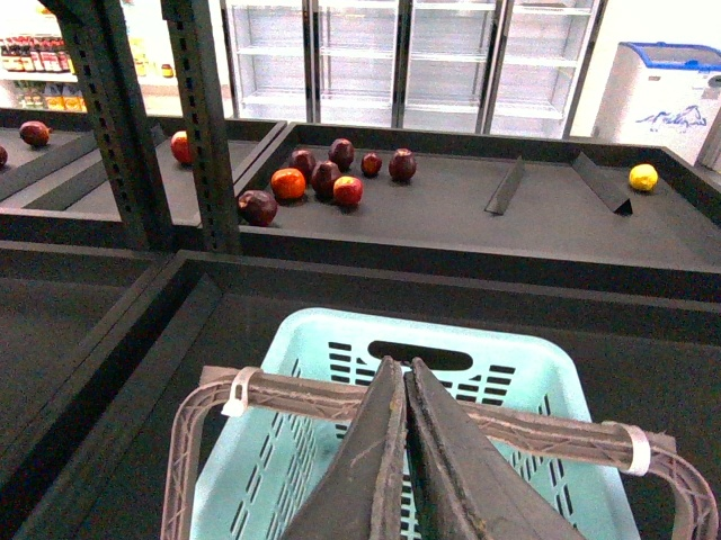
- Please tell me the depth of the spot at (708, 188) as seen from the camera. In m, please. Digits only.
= 1.130
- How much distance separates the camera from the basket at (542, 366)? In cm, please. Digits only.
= 42.8
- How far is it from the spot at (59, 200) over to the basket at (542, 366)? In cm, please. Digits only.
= 119.6
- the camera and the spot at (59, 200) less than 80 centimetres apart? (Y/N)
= N.
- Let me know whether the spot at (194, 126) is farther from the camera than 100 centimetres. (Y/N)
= N.
